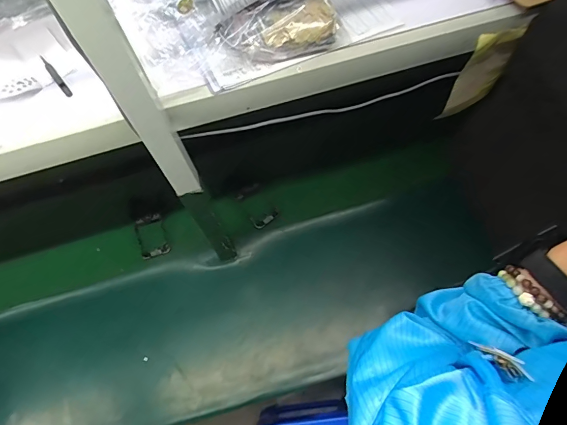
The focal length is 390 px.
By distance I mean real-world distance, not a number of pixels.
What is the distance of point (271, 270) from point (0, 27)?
0.69 m

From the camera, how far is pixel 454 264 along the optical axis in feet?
2.69

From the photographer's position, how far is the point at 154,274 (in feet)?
3.08

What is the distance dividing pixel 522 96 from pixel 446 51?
0.456ft

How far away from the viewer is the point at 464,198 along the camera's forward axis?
2.446ft

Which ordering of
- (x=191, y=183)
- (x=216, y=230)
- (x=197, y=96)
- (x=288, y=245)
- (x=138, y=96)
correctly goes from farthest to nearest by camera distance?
(x=288, y=245)
(x=216, y=230)
(x=191, y=183)
(x=197, y=96)
(x=138, y=96)

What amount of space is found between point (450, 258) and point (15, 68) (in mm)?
865

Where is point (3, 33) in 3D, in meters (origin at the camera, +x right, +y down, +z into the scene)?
(-0.477, -0.305, 0.660)

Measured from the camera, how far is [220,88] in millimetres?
545

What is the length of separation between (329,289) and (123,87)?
2.080ft

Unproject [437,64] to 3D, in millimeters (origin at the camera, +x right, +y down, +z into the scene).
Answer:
(243, -233, 610)

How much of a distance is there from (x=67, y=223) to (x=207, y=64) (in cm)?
84.2

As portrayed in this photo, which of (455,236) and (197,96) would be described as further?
(455,236)

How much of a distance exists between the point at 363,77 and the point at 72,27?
15.40 inches

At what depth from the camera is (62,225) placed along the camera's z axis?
3.799ft

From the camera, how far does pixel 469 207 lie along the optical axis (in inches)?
29.60

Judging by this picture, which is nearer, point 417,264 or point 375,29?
point 375,29

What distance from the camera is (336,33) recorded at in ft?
1.78

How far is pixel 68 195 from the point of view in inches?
43.45

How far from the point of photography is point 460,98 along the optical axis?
71.7cm

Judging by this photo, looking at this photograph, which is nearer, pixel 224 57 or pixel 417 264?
pixel 224 57

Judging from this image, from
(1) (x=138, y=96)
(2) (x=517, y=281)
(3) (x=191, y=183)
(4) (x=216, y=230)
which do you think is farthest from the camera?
(4) (x=216, y=230)

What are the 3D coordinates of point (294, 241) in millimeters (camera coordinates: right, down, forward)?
(25, 68, 892)
